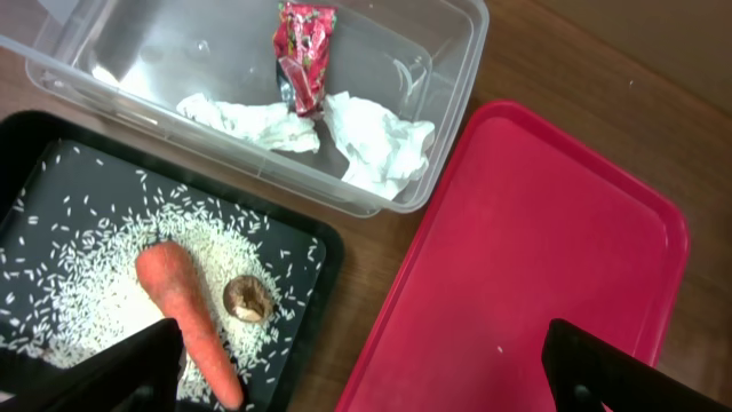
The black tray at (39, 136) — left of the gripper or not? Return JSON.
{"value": true}

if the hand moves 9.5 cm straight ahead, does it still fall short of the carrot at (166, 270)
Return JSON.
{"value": true}

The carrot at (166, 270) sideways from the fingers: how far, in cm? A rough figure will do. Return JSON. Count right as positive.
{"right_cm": -15}

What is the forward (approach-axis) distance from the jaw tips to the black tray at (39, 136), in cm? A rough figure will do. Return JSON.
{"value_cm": 22}

